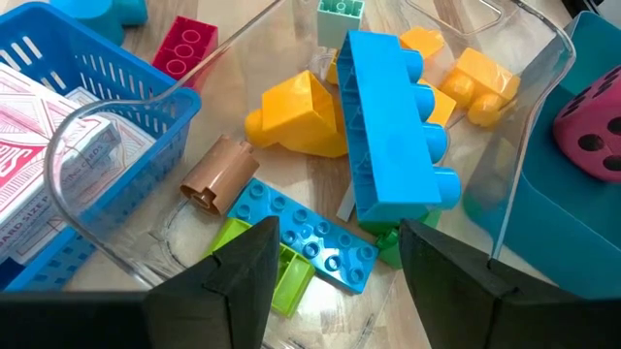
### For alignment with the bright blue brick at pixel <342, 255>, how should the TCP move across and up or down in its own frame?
To line the gripper up with the bright blue brick at pixel <342, 255> in its own frame, it should move 0.4 in right and 2.4 in down.

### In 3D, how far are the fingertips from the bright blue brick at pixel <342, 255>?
The bright blue brick at pixel <342, 255> is 3.8 in away.

